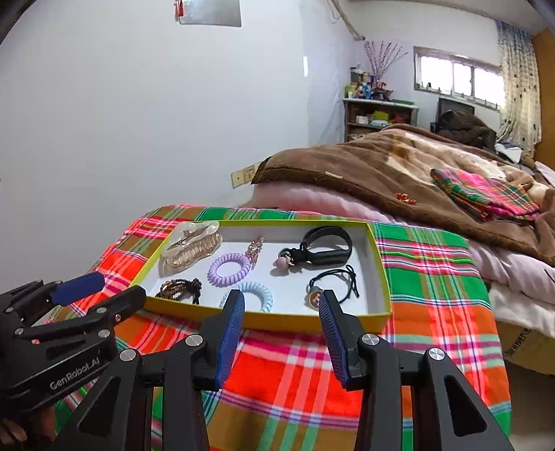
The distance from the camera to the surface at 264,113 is 131 centimetres.
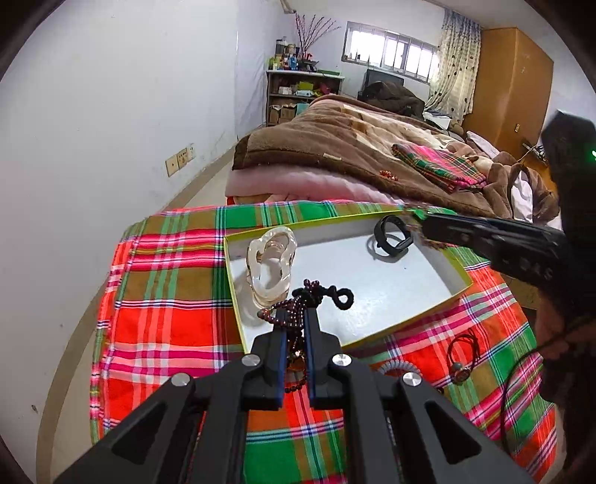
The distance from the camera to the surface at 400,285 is 26 centimetres.
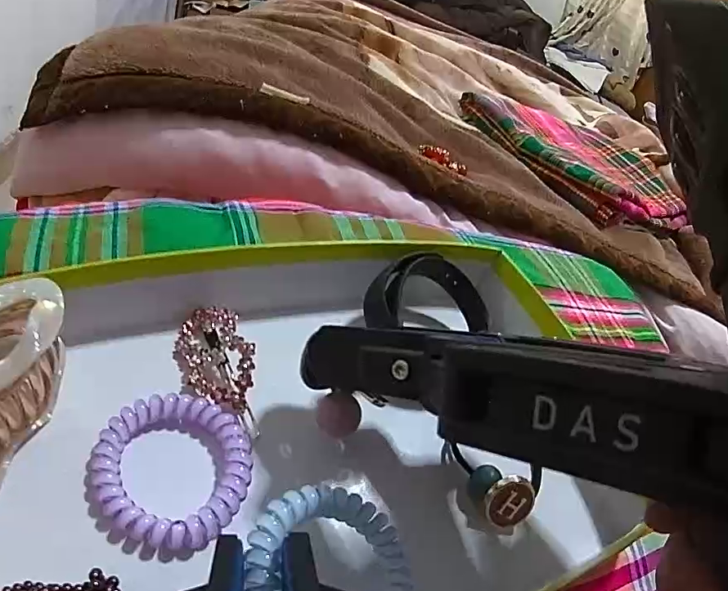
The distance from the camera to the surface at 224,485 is 14 centimetres.
